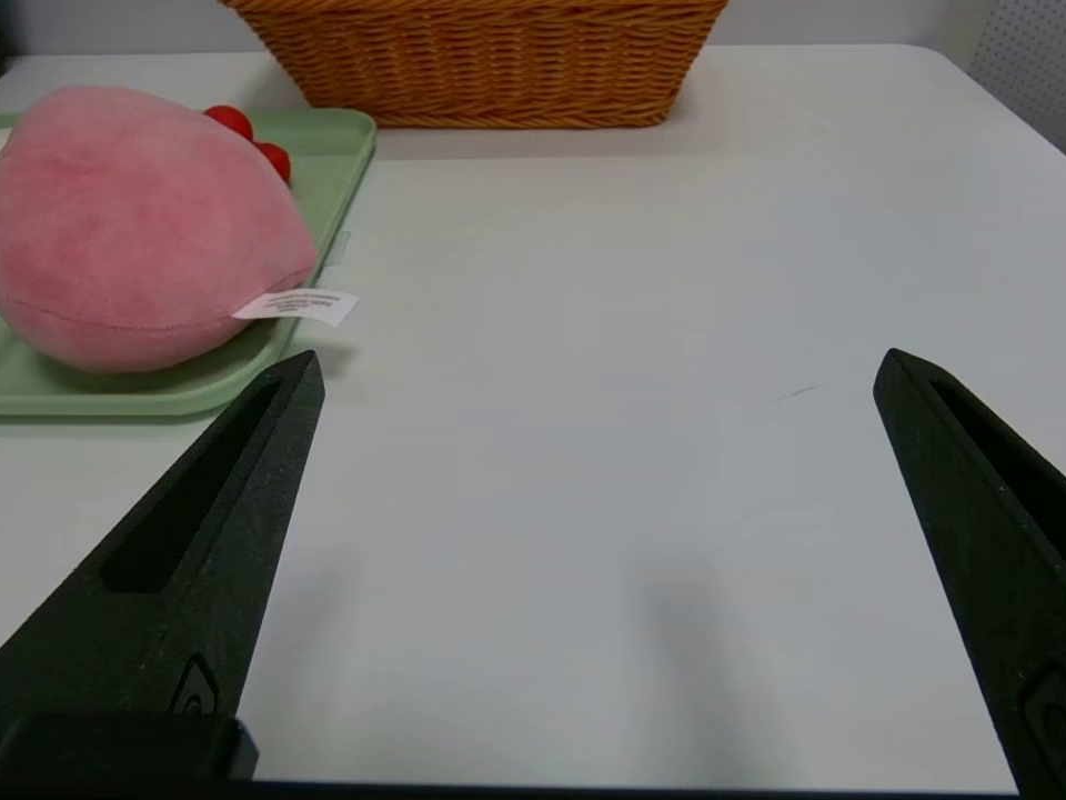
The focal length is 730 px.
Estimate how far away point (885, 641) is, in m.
0.183
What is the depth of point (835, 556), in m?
0.204
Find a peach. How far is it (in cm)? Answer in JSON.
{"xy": [133, 228], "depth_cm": 23.3}
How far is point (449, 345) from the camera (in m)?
0.284
